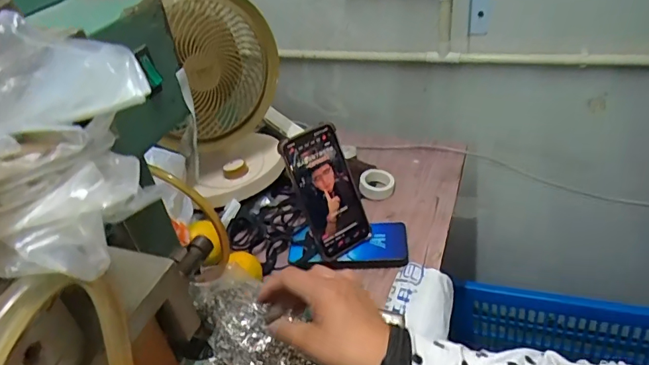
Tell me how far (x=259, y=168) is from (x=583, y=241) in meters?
0.840

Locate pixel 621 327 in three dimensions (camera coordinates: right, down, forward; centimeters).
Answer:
(57.4, 28.1, 89.7)

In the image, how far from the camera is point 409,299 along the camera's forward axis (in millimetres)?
568

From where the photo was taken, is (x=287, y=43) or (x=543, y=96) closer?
(x=543, y=96)

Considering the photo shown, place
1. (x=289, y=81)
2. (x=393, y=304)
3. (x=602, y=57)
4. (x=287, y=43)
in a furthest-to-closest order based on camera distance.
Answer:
(x=287, y=43) > (x=289, y=81) > (x=602, y=57) > (x=393, y=304)

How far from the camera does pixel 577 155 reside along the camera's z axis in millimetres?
956

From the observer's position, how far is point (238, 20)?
63.7 centimetres

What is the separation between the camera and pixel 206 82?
0.632 meters

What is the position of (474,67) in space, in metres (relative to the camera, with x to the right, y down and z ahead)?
(0.298, -0.228, 0.922)

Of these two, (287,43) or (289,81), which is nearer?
(289,81)

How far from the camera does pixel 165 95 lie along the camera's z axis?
0.312 m

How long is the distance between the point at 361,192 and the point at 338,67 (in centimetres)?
39.6

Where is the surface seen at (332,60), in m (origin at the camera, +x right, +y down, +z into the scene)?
(0.018, -0.269, 1.024)

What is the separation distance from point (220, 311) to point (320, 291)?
0.155m

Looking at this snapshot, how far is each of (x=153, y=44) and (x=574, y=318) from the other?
957mm

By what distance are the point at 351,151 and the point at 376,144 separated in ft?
0.157

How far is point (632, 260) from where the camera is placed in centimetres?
114.3

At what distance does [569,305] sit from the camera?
0.922 metres

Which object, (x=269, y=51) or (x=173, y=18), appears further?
(x=269, y=51)

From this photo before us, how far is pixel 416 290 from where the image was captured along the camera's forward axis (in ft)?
1.895

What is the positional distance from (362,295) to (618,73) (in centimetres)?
74.5

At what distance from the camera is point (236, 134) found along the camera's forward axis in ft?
2.320

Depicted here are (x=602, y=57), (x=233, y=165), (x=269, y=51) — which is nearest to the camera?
(x=269, y=51)
